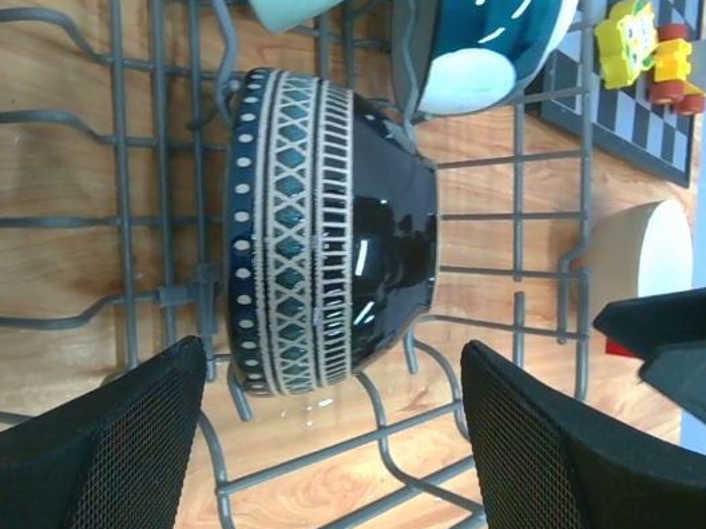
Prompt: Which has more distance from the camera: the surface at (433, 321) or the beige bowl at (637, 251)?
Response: the beige bowl at (637, 251)

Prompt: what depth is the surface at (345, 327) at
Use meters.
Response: 0.162 m

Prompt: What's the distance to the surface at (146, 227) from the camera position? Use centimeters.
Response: 22.0 cm

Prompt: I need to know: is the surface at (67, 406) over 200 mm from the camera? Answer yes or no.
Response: no

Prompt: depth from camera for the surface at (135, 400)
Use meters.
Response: 0.097 m

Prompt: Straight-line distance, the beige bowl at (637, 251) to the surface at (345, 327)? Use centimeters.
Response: 32.0 cm

